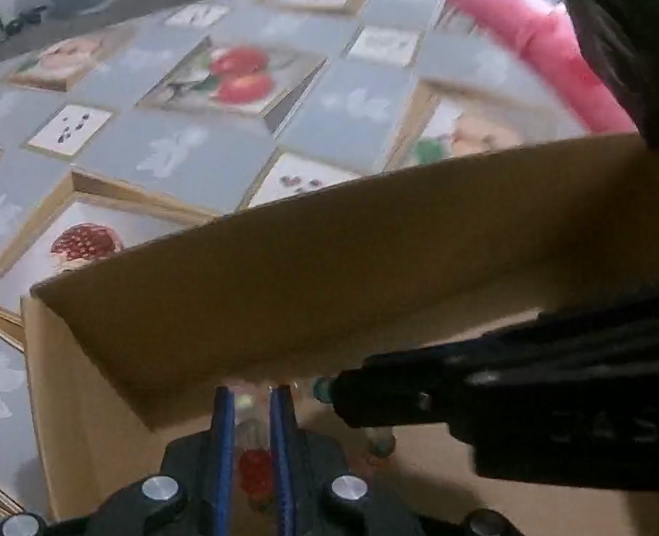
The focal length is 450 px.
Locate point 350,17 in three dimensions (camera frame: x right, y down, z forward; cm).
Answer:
(3.2, -26.0, 41.3)

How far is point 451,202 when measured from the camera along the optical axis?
16.1cm

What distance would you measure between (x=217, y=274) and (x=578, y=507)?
0.717ft

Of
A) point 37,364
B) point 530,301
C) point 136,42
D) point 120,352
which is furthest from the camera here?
point 136,42

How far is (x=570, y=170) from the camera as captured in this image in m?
0.185

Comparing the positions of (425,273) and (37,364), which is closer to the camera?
(37,364)

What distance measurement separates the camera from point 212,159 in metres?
0.295

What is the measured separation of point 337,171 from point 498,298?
13.4 centimetres

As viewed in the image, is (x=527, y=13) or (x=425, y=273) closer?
(x=425, y=273)

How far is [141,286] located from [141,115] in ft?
0.804

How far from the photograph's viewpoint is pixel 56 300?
11.7 cm

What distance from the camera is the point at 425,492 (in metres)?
0.184

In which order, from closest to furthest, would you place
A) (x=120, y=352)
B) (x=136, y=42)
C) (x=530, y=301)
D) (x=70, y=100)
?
(x=120, y=352)
(x=530, y=301)
(x=70, y=100)
(x=136, y=42)

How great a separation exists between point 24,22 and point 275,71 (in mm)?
1793

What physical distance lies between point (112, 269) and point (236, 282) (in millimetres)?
44

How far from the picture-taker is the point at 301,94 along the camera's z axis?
34.2 centimetres

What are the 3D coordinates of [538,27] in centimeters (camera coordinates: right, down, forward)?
(24.2, -26.3, 40.3)

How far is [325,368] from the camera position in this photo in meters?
0.212

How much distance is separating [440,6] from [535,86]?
146mm

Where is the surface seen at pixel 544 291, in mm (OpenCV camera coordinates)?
(131, 12, 248)

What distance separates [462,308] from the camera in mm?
235

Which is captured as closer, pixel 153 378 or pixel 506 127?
pixel 153 378

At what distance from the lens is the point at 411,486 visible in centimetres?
18.5
